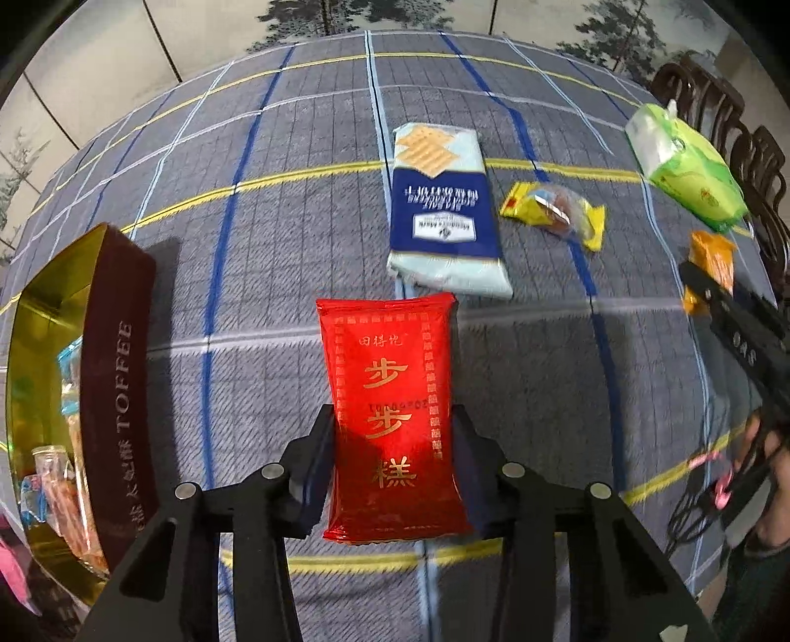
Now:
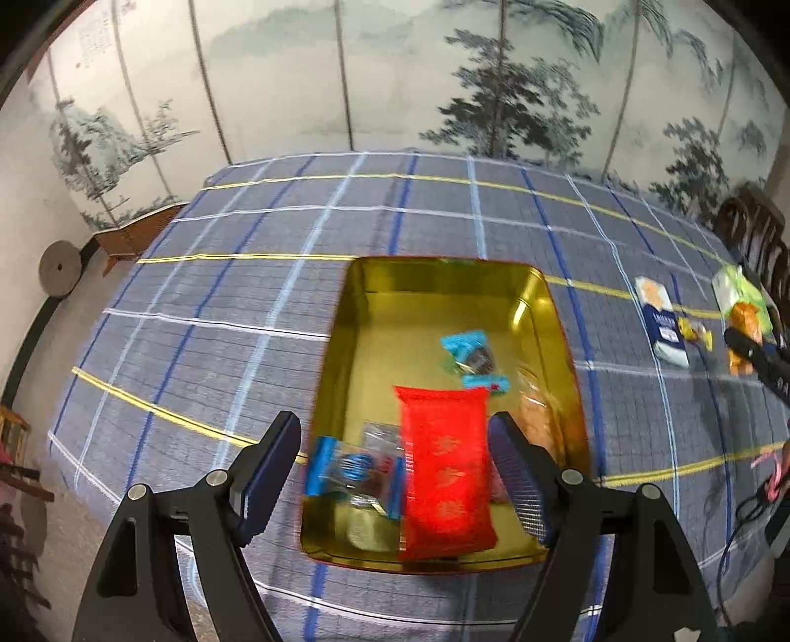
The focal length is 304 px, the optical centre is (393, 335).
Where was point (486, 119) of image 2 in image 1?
[313, 9]
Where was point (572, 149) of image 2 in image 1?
[437, 15]
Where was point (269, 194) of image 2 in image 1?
[53, 205]
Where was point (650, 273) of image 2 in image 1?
[457, 116]
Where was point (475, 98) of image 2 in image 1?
out of view
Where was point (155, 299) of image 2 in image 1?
out of view
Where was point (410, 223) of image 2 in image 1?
[109, 191]
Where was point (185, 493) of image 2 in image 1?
on the gripper
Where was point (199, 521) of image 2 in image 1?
on the gripper
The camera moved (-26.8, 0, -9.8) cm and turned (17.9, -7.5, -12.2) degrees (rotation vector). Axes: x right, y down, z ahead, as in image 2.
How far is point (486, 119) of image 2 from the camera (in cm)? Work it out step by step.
Match in image 1: (313, 9)
Lens distortion: too large to triangulate
Depth by eye ≈ 77.2 cm
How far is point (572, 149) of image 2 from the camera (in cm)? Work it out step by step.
Match in image 1: (437, 15)
Lens distortion: too large to triangulate
Depth by eye ≈ 80.5 cm
